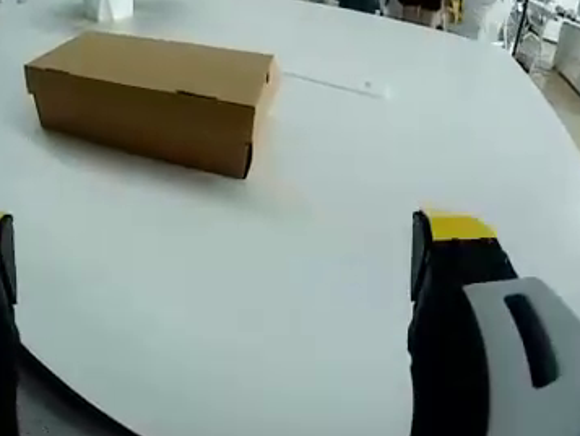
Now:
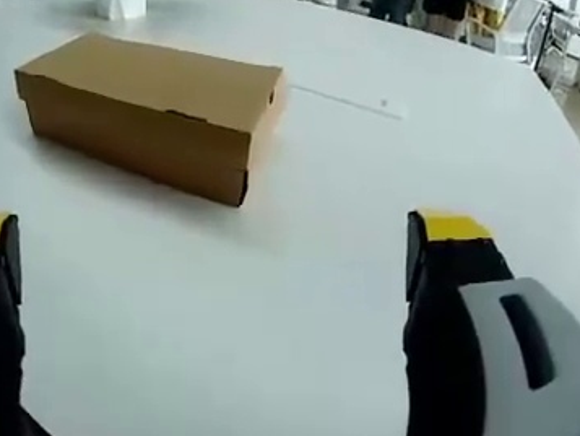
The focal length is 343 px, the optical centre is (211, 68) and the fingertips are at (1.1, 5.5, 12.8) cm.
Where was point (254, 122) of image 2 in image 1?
[256, 99]
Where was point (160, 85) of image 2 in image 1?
[167, 71]
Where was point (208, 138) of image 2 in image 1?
[215, 115]
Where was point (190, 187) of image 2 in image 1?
[197, 164]
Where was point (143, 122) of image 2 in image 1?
[152, 106]
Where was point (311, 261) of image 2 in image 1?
[315, 225]
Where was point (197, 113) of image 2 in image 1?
[206, 92]
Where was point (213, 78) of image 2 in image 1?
[214, 64]
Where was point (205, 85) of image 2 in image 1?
[208, 69]
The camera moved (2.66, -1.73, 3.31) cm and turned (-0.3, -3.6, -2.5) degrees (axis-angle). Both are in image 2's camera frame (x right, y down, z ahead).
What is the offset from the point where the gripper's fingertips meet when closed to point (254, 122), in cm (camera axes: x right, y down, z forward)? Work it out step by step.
Same point in image 1: (256, 99)
Lens distortion: small
With the camera's turn undone = (256, 99) rotated by (0.3, 3.6, 2.5) degrees = (277, 100)
Parallax in x = 277 − 254 = 23 px
Pixels from centre = 277 − 211 = 66 px
Depth = (focal length × move right − pixels from centre × move ahead) ÷ parallax = (343 × 2.66 − 66 × 3.31) ÷ 23 = (912.38 − 218.46) ÷ 23 = 693.92 ÷ 23 = 30.2 cm
Right of the camera = (x − centre x) × depth ÷ focal length = (254 − 211) × 30.2 ÷ 343 = 3.8 cm
Down from the camera = (y − centre y) × depth ÷ focal length = (122 − 68) × 30.2 ÷ 343 = 4.8 cm
From the fingertips = (right, down, depth) − fingertips = (3.8, 4.8, 30.2) − (1.1, 5.5, 12.8) = (2.7, -0.7, 17.4) cm
Between the fingers? no
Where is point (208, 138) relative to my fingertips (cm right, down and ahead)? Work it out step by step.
Same point in image 1: (215, 115)
Lens distortion: small
With the camera's turn undone = (215, 115) rotated by (0.3, 3.6, 2.5) degrees = (235, 114)
Parallax in x = 235 − 208 = 27 px
Pixels from centre = 235 − 211 = 24 px
Depth = (focal length × move right − pixels from centre × move ahead) ÷ parallax = (343 × 2.66 − 24 × 3.31) ÷ 27 = (912.38 − 79.44) ÷ 27 = 832.94 ÷ 27 = 30.8 cm
Right of the camera = (x − centre x) × depth ÷ focal length = (208 − 211) × 30.8 ÷ 343 = -0.3 cm
Down from the camera = (y − centre y) × depth ÷ focal length = (138 − 68) × 30.8 ÷ 343 = 6.3 cm
From the fingertips = (right, down, depth) − fingertips = (-0.3, 6.3, 30.8) − (1.1, 5.5, 12.8) = (-1.4, 0.8, 18.0) cm
Between the fingers? no
